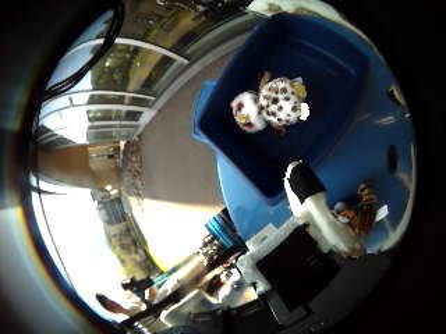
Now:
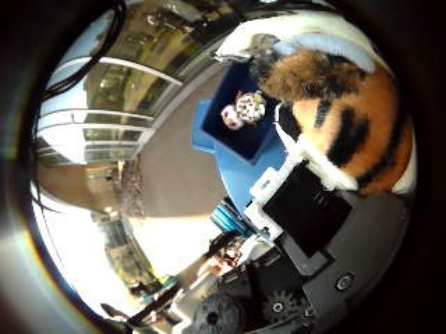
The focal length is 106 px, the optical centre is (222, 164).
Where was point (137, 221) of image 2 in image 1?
[136, 201]
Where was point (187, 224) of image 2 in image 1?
[183, 211]
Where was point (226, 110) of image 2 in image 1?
[240, 100]
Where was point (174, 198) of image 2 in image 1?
[173, 183]
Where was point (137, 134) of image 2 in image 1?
[138, 114]
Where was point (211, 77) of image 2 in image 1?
[221, 56]
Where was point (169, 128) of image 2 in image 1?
[171, 110]
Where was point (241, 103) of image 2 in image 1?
[270, 93]
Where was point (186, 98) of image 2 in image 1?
[191, 77]
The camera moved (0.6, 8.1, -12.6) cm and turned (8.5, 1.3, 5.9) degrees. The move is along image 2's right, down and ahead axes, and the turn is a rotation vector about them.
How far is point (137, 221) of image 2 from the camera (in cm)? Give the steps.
Match in image 1: (136, 201)
Lens distortion: too large to triangulate
Depth by eye ≈ 408.2 cm
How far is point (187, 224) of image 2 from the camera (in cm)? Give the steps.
Match in image 1: (183, 211)
Lens distortion: too large to triangulate
Depth by eye ≈ 183.8 cm
